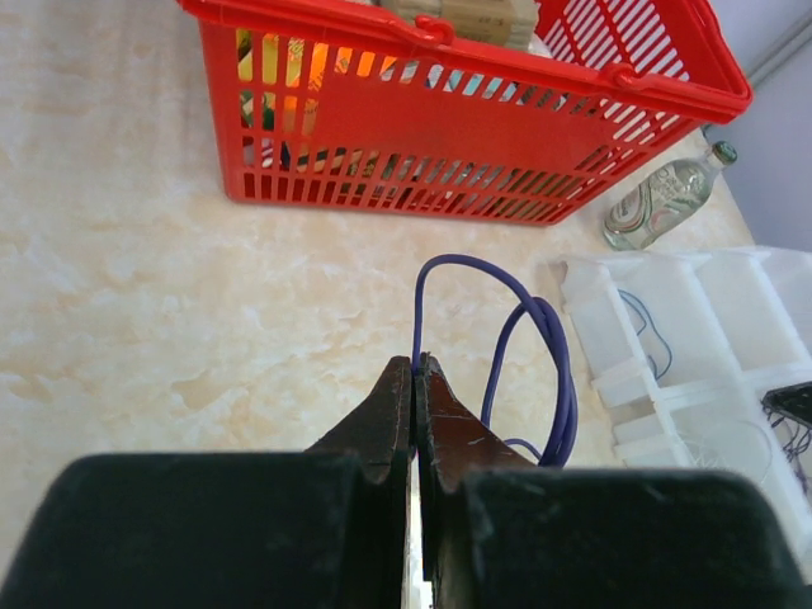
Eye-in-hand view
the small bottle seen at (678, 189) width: 62 mm
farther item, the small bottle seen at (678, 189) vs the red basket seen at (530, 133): the small bottle
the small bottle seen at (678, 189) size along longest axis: 168 mm
